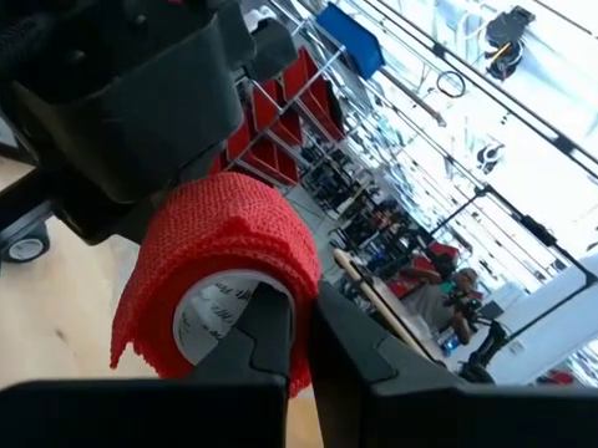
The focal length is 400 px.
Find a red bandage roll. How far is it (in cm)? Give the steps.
Pixel: (214, 269)
Edge pixels: (136, 265), (317, 292)
Span in the image = √((317 - 136)² + (292 - 265)²) = 183 px
Physical span ≈ 4.4 cm
Distance from the camera = focal length · physical span / span in the image = 400 · 4.4 / 183 = 9.6 cm
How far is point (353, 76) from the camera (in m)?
3.40
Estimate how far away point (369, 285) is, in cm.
243.7
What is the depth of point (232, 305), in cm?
9.4
